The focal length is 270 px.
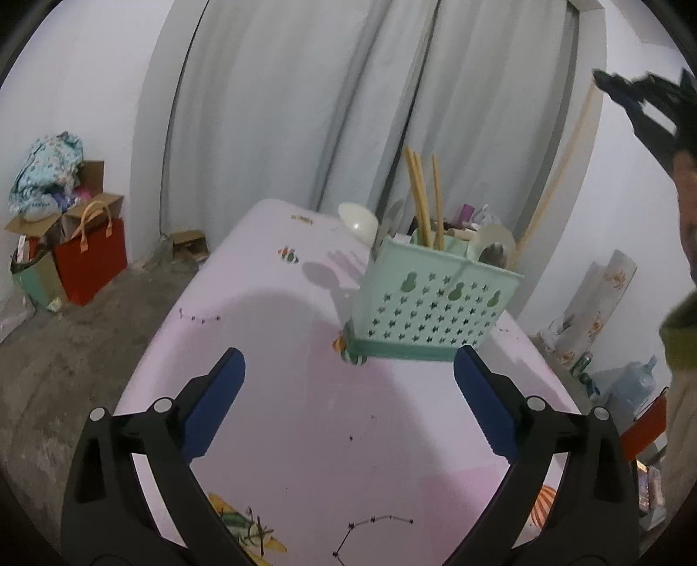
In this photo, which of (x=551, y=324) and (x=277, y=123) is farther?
(x=551, y=324)

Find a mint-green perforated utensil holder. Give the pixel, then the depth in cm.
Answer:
(436, 301), 28.0 cm

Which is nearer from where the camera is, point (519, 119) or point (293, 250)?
point (293, 250)

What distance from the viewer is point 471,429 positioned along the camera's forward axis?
0.235 metres

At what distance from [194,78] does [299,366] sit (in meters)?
1.321

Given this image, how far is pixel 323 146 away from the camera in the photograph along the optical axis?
3.330 feet

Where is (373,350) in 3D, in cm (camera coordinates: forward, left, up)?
(30.7, -2.6, -8.8)

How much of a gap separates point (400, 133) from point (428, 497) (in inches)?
48.33

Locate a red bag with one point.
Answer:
(92,257)

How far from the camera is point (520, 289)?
4.447 ft

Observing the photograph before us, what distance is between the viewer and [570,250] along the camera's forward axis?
3.771ft

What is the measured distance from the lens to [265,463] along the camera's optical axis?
158 millimetres

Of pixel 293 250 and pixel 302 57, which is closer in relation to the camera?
pixel 293 250

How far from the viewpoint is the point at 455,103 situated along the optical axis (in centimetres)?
104.1

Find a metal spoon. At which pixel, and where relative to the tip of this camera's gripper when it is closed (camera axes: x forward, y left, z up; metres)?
[492, 253], offset (0.136, -0.158, 0.060)

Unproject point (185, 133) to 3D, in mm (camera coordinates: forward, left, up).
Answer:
(938, 769, 663)

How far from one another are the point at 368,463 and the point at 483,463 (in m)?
0.126

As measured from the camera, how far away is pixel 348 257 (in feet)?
1.731

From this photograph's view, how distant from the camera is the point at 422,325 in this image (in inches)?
11.68

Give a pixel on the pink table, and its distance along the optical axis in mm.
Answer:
(283, 392), 226 mm

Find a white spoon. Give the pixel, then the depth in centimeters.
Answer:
(357, 222), 28.3 centimeters

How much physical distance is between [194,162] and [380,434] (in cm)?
129.5

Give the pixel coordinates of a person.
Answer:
(684, 305)
